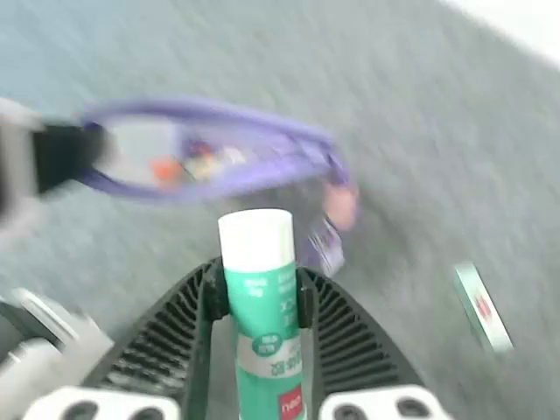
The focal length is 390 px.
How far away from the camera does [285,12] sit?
47.8 centimetres

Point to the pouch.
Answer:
[210,157]

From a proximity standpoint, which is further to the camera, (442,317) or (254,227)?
(442,317)

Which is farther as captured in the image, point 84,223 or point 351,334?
point 84,223

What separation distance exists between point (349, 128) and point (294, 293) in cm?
30.9

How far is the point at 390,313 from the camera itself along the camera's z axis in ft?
1.056

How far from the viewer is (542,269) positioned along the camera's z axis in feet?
1.106

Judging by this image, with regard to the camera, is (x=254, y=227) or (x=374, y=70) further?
(x=374, y=70)

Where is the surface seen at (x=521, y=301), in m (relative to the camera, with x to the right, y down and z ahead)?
(0.191, 0.075, 0.325)

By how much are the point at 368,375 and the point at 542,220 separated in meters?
0.347

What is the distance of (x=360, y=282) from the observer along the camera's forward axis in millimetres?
334

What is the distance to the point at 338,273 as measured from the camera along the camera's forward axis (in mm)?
338

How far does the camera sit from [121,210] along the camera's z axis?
366 mm

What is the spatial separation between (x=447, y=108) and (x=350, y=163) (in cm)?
12.4

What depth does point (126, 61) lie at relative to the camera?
447 millimetres

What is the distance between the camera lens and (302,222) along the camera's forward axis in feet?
1.180

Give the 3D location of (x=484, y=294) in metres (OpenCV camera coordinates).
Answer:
(0.161, 0.069, 0.327)

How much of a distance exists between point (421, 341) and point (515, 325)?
0.078 meters
